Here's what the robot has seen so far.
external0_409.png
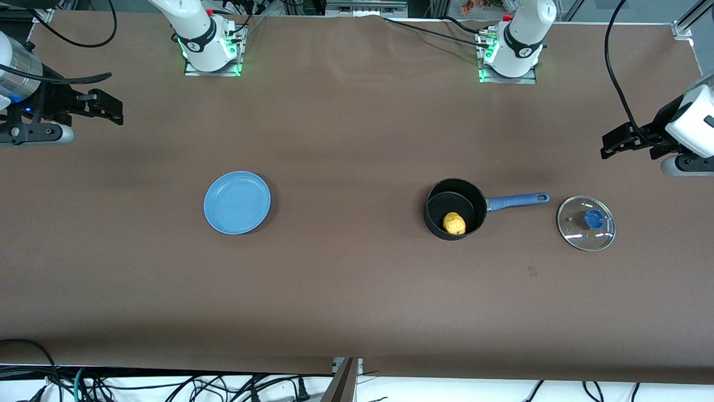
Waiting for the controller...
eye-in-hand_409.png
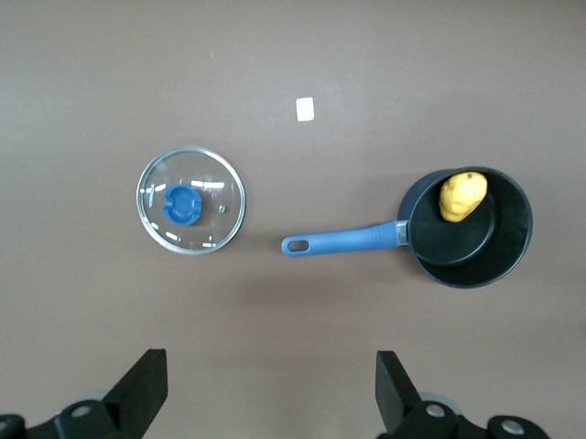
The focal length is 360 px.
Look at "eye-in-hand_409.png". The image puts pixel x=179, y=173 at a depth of 56 cm.
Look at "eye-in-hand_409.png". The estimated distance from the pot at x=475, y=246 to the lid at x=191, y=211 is 44 cm.
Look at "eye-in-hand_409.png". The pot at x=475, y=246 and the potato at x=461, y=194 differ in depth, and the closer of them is the potato.
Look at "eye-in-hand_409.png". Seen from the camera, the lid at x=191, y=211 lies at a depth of 52 cm.
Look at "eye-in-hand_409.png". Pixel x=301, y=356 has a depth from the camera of 60 cm.
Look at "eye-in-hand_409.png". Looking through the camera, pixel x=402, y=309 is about 59 cm away.
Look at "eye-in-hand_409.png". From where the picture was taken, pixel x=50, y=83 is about 54 cm away.
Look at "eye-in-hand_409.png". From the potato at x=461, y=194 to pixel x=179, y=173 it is 41 cm.
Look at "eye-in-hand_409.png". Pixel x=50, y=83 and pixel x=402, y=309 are 66 cm apart.
